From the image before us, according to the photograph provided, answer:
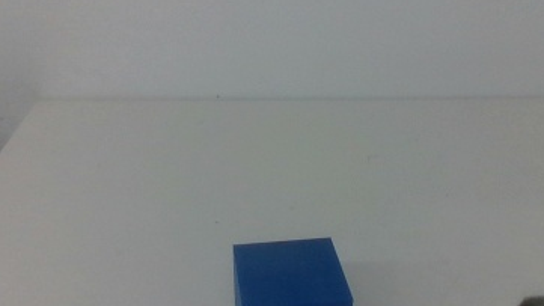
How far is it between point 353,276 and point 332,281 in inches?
3.70

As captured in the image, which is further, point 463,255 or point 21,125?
point 21,125

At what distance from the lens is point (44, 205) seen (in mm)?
485

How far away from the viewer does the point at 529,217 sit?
46.2 cm

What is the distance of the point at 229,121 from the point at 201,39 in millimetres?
77

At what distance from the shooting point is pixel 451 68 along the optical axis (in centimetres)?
63.1

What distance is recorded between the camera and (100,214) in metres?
0.473

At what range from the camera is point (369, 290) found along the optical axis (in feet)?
1.296

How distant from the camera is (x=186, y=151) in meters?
0.560

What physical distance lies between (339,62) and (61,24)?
9.82 inches

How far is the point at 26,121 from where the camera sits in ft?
2.031

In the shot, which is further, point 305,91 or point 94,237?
point 305,91

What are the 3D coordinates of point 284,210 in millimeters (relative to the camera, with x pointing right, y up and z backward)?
(8, -40, -476)

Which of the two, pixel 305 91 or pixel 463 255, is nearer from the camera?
pixel 463 255

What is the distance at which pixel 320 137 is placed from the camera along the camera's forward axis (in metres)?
0.580

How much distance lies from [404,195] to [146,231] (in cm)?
18.4

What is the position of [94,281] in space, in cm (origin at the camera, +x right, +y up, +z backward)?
(-10.6, -7.6, -40.6)

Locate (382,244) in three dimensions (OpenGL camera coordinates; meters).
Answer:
(0.071, -0.059, -0.436)

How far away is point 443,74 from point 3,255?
16.05 inches

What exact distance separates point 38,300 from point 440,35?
410mm

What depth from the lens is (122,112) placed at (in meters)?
0.635
